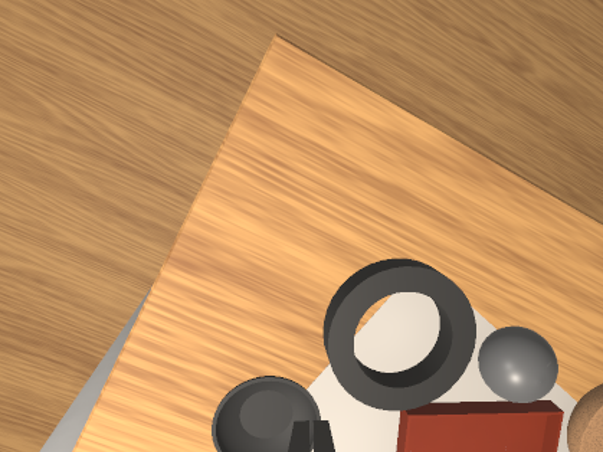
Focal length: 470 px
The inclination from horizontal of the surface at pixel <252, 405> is 2°.
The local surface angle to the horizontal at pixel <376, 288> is 0°.
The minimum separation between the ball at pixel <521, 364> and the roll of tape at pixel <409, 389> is 0.3in.
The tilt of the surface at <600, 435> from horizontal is 0°.
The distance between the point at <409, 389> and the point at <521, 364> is 3.3in.
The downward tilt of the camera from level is 78°.
